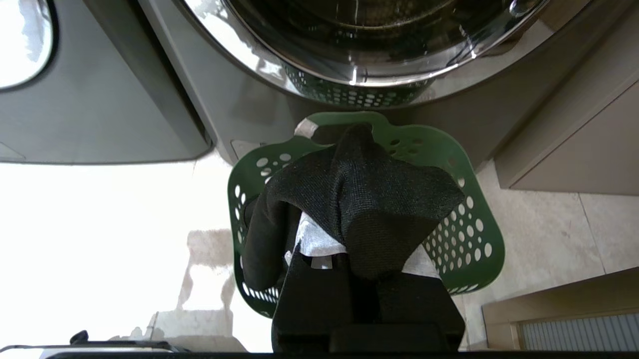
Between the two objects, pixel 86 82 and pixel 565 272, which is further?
pixel 565 272

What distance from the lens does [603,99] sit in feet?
1.704

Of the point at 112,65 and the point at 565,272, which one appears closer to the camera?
the point at 112,65

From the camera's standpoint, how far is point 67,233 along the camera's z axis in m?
0.773

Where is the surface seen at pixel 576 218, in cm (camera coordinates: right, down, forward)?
(62.7, 9.4, 78.5)

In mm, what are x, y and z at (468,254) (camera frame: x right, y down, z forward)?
(242, 121, 527)

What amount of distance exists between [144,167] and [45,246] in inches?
10.96

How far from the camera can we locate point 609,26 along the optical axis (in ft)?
1.448

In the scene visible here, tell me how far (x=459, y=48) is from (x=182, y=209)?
68.1 cm

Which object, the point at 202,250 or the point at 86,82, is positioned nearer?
the point at 86,82

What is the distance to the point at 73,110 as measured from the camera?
0.650 meters

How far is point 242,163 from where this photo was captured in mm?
512

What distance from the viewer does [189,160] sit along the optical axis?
0.853m

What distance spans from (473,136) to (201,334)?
684mm

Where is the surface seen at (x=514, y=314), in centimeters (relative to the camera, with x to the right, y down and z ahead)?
(34.2, 23.6, 56.5)

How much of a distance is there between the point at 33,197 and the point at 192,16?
719 millimetres

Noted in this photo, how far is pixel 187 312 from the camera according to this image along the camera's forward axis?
27.07 inches

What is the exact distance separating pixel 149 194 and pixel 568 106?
92.2 centimetres

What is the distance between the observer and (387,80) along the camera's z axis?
19.50 inches

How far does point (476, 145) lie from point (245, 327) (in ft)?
2.007

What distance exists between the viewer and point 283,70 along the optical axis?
0.497 m
